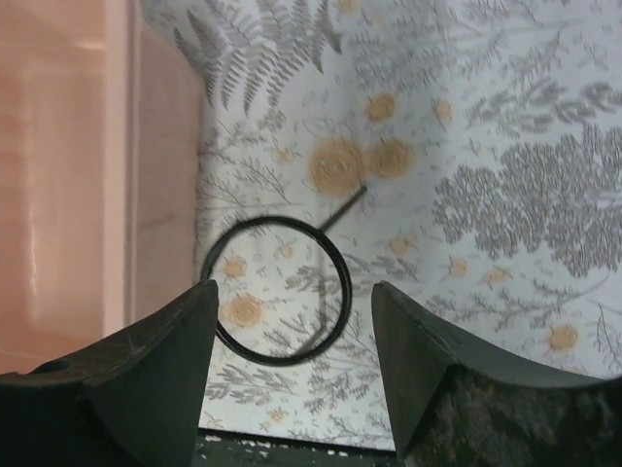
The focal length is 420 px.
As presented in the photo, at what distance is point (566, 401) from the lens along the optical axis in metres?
0.045

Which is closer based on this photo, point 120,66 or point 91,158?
point 120,66

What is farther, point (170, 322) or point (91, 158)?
point (91, 158)

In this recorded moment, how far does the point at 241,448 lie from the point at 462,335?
0.341 m

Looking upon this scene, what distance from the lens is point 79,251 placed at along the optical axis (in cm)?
37.5

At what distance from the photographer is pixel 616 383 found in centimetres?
4.1

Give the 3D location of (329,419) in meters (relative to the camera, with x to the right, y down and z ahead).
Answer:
(0.016, 0.160, 0.359)

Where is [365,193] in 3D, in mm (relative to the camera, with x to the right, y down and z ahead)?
(42, -31, 329)

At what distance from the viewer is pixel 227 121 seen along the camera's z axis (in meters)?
0.338

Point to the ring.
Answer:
[274, 220]

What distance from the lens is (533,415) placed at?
5.0 centimetres

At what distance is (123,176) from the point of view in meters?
0.202

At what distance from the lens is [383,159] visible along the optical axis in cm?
32.3

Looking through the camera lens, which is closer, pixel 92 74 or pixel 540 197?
pixel 540 197

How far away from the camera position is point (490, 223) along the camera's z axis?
317 millimetres

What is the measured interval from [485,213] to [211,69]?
0.241 meters

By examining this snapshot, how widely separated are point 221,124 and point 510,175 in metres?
0.225

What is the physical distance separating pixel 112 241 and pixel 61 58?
0.767 ft
